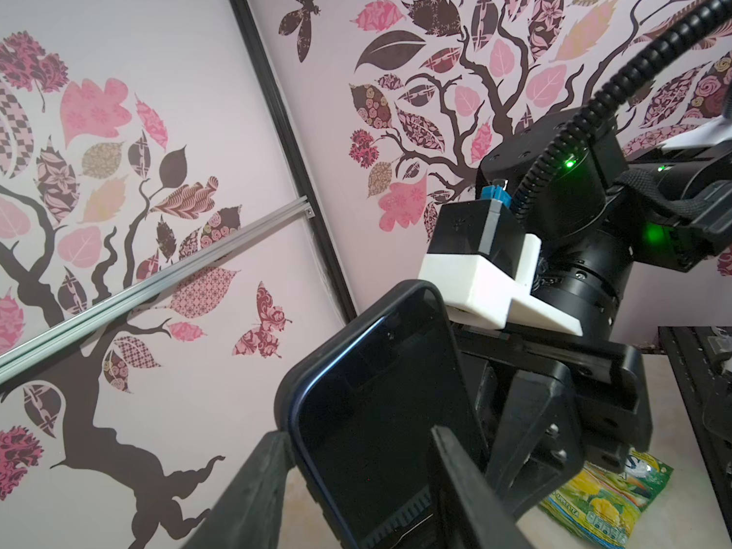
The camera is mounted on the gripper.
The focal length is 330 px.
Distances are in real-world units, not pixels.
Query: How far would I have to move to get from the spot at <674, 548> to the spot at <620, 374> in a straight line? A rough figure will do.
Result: 16 in
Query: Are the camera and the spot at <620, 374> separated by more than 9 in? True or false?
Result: false
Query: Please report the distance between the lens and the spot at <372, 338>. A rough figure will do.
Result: 4 in
